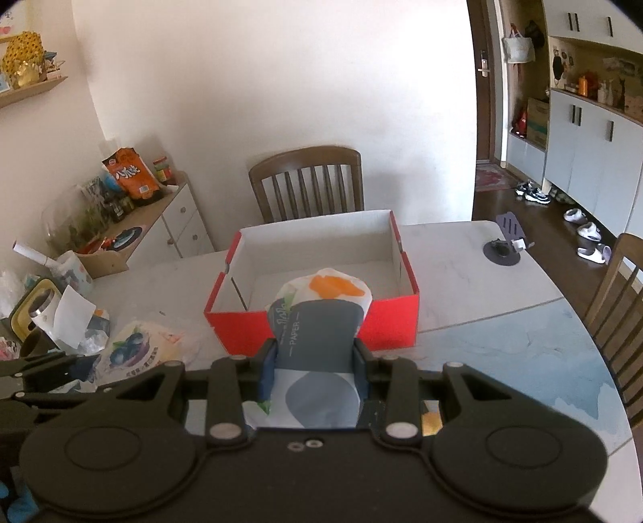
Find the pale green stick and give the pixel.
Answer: Not in view.
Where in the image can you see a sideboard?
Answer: 160,225
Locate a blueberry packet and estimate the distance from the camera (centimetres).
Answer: 136,350, 47.9 cm
